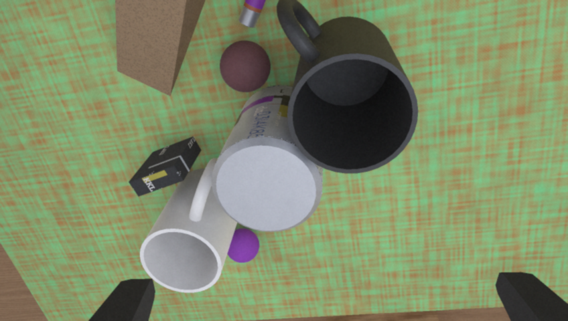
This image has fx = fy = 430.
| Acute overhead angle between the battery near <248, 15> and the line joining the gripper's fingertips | 65 deg |
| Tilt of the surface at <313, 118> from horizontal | 90 deg |
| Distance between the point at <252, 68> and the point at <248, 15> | 4cm |
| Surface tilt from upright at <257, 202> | 90 deg |
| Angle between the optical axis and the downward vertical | 29 deg |
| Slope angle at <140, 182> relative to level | 2 deg |
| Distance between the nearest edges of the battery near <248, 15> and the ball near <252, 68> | 1cm |
